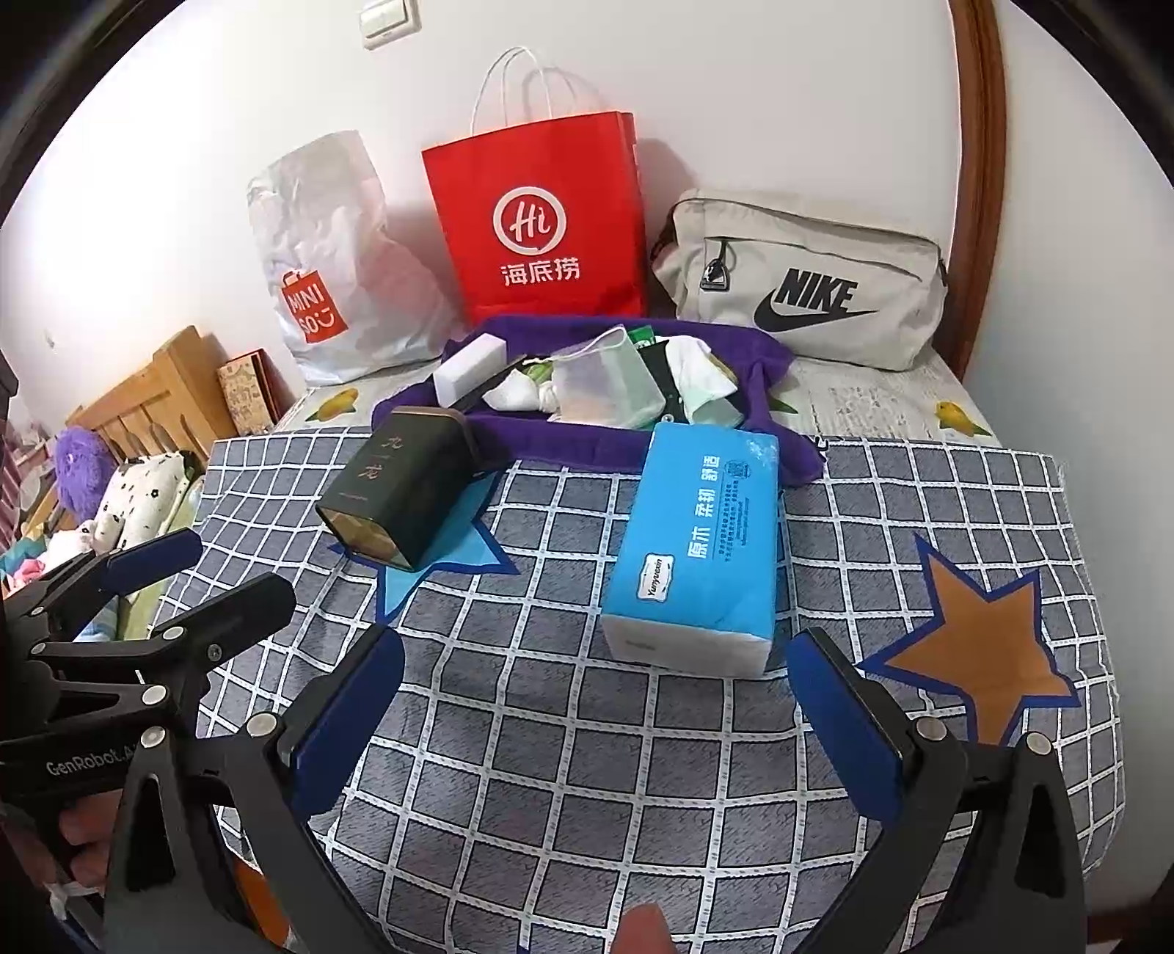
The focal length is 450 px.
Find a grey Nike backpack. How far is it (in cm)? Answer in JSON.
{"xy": [845, 286], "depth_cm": 39.5}
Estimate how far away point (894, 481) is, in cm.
30.9
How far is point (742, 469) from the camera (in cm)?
26.9
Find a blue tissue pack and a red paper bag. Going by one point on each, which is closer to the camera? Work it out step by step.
Blue tissue pack: at (690, 591), depth: about 21.7 cm
Red paper bag: at (540, 207), depth: about 42.0 cm
Comparison: 21.7 < 42.0
Closer: blue tissue pack
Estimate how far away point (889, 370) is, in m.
0.43
